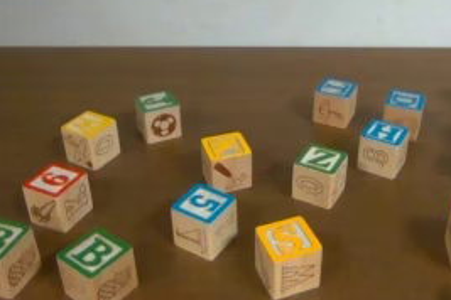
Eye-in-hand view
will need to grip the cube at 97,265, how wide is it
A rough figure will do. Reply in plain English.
4 cm, roughly.
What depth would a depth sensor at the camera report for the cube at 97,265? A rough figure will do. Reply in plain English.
29 cm or so.
